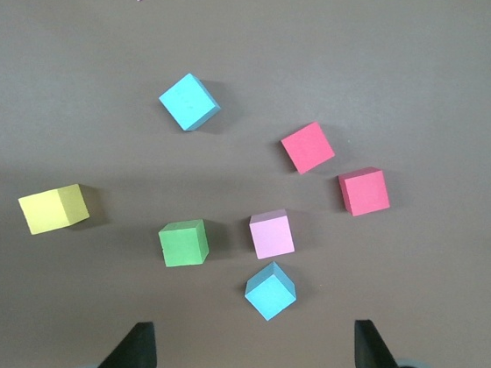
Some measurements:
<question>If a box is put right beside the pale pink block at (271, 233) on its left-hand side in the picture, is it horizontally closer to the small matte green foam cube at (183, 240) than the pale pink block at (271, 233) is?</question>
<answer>yes</answer>
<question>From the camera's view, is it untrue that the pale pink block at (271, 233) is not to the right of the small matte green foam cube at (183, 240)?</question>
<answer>yes</answer>
